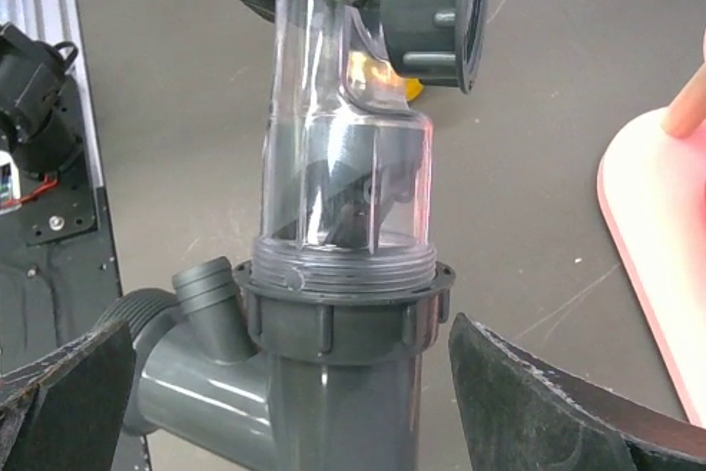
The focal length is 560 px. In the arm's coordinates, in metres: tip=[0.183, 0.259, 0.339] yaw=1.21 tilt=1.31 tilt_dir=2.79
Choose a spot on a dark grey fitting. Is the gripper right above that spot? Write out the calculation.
Dark grey fitting: at (312, 408)
Spot straight below the gripper: (294, 333)
Gap right in the picture: about 0.005 m
Gap up in the picture: about -0.016 m
Picture right, in the arm's axes = (cos(yaw), sin(yaw)) = (cos(1.21), sin(1.21)) = (0.353, 0.936)
Picture up, in the arm's axes = (-sin(yaw), cos(yaw)) = (-0.936, 0.353)
Move = gap right * picture right + gap up * picture up = 0.005 * (0.353, 0.936) + (-0.016) * (-0.936, 0.353) = (0.017, -0.001) m
New position = tip + move = (0.183, 0.259) + (0.017, -0.001) = (0.200, 0.258) m
Distance to move = sqrt(0.017^2 + (-0.001)^2) = 0.017 m
Lined up (within 0.02 m)? 0.017 < 0.02, so yes
